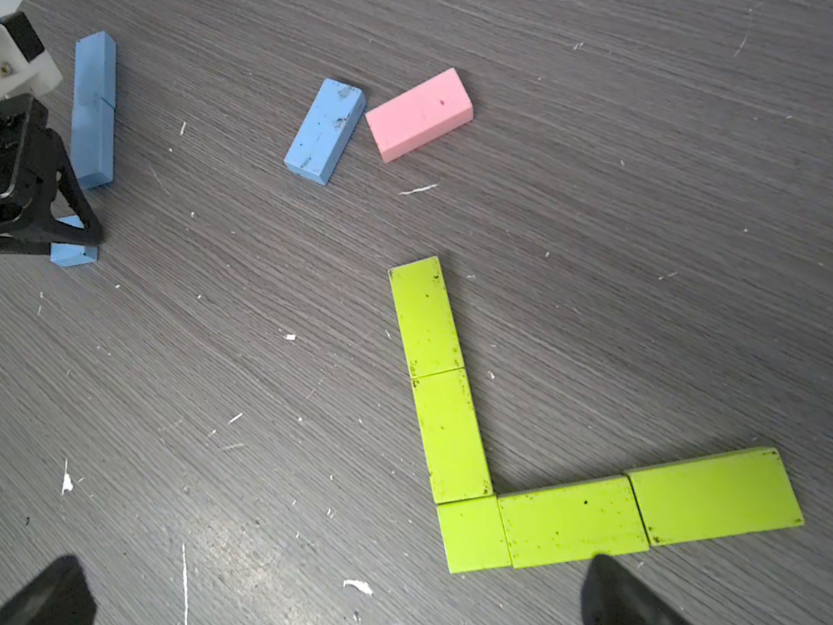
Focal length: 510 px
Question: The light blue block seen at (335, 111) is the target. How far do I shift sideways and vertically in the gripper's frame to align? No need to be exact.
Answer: left 10 millimetres, up 37 millimetres

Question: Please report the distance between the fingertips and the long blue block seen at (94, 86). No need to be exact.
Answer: 417 millimetres

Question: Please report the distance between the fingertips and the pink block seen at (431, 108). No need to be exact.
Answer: 267 millimetres

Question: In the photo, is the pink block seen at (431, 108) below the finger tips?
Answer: no

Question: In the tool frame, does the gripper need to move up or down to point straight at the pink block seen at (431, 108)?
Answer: up

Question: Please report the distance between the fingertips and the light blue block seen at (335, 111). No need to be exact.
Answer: 282 millimetres

